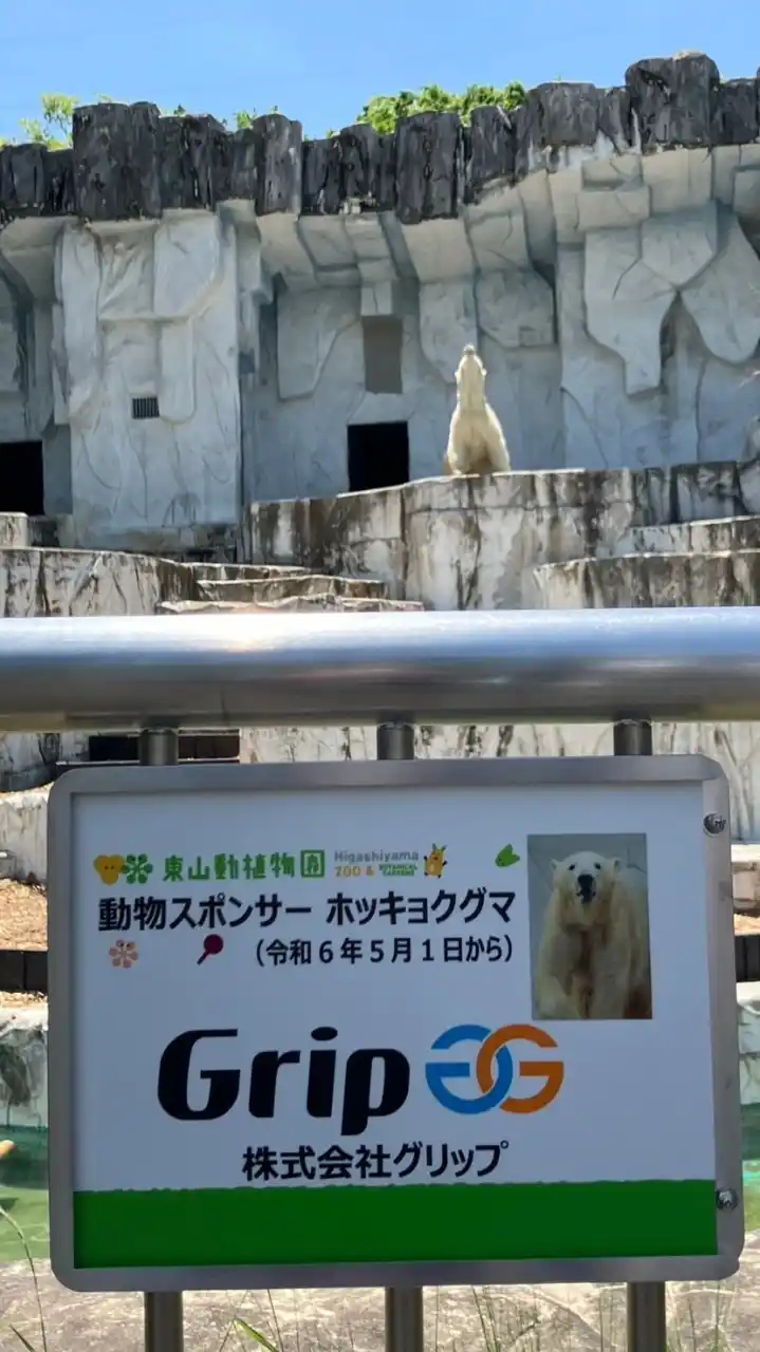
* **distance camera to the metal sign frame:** 1.23 metres
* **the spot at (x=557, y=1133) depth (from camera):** 1.23 metres
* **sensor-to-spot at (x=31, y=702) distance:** 1.25 metres
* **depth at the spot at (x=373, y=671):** 1.23 metres
